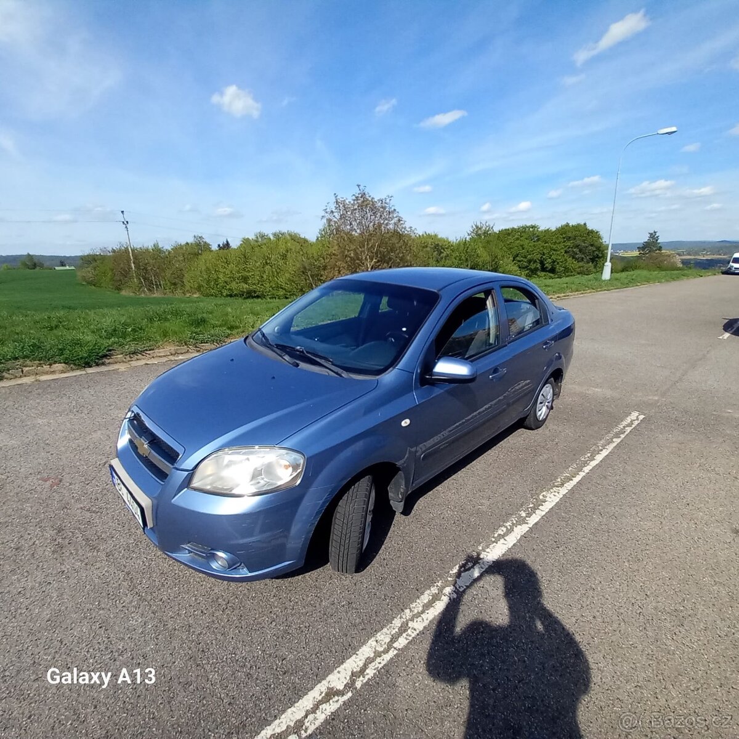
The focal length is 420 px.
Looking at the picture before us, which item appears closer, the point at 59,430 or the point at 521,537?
the point at 521,537

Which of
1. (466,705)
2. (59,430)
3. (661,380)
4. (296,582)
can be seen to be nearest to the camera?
(466,705)

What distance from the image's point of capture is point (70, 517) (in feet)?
9.16

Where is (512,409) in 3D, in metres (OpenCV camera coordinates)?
(1.26, 0.35, 3.65)

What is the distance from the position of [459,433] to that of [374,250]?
17.8 metres

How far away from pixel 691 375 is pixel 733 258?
43969 millimetres

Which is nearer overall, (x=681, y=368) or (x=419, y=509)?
(x=419, y=509)

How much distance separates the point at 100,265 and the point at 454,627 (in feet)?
223

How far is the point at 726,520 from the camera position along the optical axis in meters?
2.97

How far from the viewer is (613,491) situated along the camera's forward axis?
10.8 ft

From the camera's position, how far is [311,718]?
1682 millimetres

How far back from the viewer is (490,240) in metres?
44.8

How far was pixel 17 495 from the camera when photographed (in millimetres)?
3014

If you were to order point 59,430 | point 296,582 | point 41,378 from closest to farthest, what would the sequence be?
point 296,582 < point 59,430 < point 41,378

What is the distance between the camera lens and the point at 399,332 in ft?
9.23

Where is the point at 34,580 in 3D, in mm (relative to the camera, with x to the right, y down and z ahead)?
(-1847, 1162, 2291)

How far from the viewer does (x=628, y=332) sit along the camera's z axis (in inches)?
388

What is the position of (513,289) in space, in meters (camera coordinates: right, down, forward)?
(1.33, -0.74, 3.84)

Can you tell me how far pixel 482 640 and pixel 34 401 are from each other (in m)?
5.10

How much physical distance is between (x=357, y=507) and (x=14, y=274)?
97.7 meters

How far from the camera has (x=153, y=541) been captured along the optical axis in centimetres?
211

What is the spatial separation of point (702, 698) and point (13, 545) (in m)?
3.68

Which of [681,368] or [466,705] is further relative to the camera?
[681,368]
